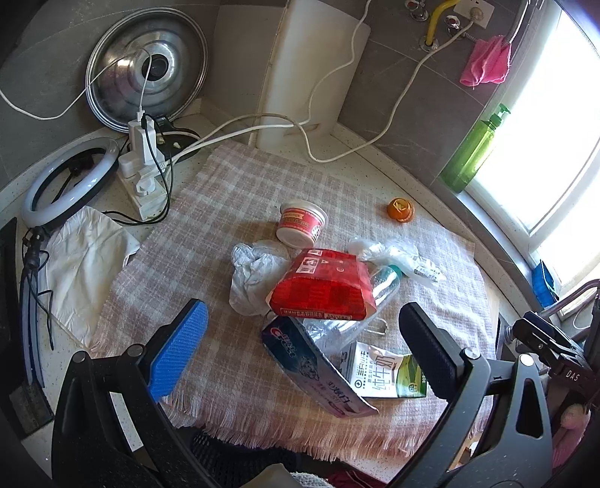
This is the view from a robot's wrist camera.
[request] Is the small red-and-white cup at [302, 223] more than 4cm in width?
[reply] yes
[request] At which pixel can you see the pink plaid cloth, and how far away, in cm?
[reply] [225, 210], 34.9cm
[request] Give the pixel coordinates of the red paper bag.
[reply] [323, 289]
